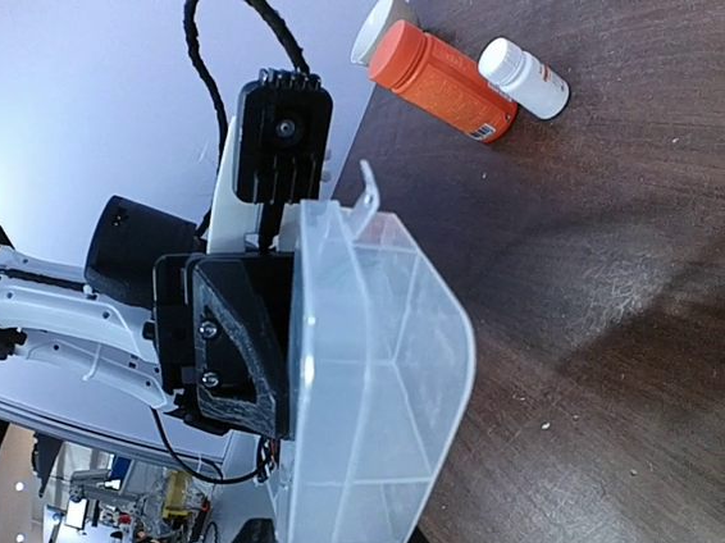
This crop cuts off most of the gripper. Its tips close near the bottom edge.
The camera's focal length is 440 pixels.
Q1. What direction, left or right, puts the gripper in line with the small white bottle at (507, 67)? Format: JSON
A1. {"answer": "right"}

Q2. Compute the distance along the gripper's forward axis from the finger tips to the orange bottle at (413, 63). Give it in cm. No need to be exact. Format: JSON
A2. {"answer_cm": 24}

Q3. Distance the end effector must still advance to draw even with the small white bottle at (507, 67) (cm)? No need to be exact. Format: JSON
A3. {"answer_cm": 20}

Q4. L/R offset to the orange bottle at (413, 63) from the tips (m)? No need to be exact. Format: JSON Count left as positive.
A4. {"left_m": -0.06}

